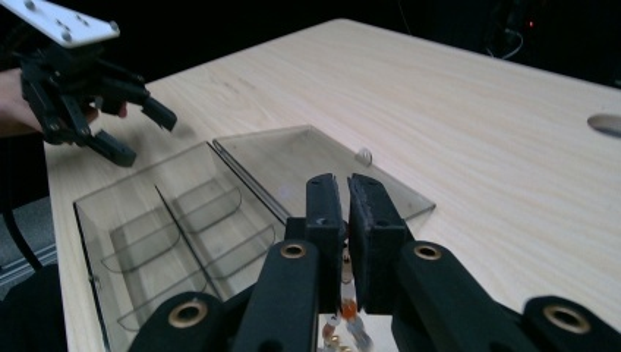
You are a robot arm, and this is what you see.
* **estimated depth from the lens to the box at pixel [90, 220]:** 27.4cm.
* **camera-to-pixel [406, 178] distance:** 30.7cm.
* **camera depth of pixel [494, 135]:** 34.3cm.
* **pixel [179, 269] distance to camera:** 25.5cm.
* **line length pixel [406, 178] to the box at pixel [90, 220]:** 28.7cm.
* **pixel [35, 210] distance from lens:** 124.0cm.
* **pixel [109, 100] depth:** 34.8cm.
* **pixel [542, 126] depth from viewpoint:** 34.7cm.
